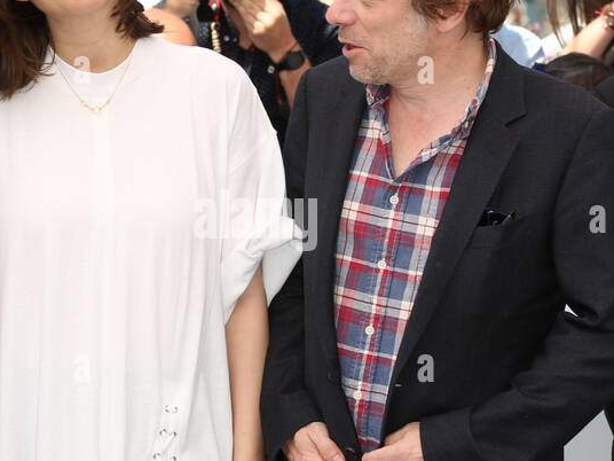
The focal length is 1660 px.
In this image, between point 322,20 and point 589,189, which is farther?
point 322,20

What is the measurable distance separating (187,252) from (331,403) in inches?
13.0

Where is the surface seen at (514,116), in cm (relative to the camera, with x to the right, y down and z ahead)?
(32, -17, 255)

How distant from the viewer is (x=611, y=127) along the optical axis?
8.40 feet

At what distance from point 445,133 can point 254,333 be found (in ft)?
1.56

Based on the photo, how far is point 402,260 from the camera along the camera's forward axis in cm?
257

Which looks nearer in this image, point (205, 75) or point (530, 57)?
point (205, 75)

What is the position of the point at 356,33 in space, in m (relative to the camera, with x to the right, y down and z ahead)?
(0.08, -0.30, 2.57)

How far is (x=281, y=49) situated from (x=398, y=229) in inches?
52.1

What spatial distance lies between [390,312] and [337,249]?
0.46 ft

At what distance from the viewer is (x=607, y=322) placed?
2.50 metres

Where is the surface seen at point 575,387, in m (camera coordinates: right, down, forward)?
(0.40, 0.23, 2.49)

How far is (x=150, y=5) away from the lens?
16.6ft

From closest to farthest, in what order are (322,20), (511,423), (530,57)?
(511,423) → (322,20) → (530,57)

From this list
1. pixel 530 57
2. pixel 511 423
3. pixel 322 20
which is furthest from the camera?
pixel 530 57

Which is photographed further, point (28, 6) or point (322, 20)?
point (322, 20)

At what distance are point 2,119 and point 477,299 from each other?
819 mm

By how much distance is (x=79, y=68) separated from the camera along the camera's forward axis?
2.74m

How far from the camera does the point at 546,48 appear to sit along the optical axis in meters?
5.41

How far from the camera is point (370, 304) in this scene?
2590mm

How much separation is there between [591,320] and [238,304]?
60cm

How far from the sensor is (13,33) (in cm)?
270

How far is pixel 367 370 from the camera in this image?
8.51 feet
